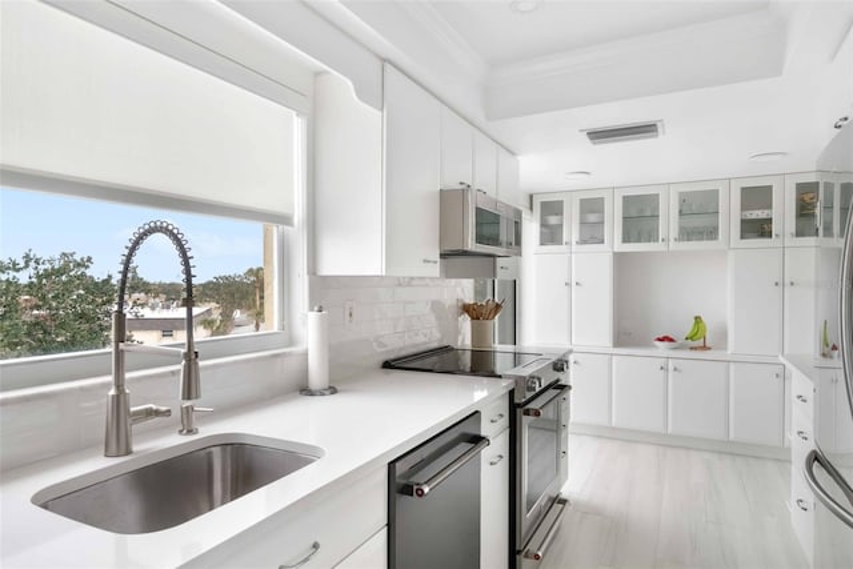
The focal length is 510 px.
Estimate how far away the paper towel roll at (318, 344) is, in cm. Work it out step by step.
Edges: (318, 307), (318, 391)
Actual span: about 32.8 cm
Apparent span = 391 - 307 = 84 px
Depth = focal length * actual span / apparent span = 510 * 32.8 / 84 = 199.1 cm
